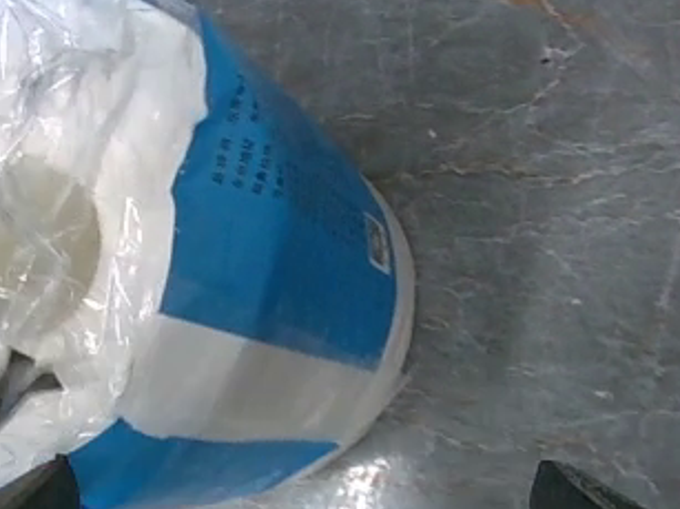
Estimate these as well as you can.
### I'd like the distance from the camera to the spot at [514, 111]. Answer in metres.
0.249 m.

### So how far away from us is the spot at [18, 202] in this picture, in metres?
Depth: 0.155 m.

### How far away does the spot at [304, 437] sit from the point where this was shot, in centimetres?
I'd estimate 19.7 cm.

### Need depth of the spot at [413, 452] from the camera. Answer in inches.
It's 9.5 in away.

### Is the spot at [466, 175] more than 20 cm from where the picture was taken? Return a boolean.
true

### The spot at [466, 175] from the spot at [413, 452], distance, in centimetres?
Around 8.0 cm.

